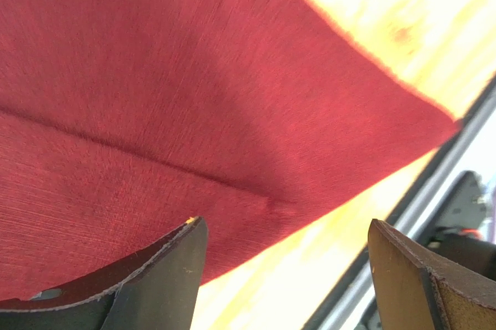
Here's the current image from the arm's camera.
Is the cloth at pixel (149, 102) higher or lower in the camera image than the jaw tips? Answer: higher
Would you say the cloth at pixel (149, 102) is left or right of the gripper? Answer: left
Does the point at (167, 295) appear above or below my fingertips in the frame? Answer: below
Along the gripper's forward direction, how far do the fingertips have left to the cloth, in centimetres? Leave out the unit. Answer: 7.0
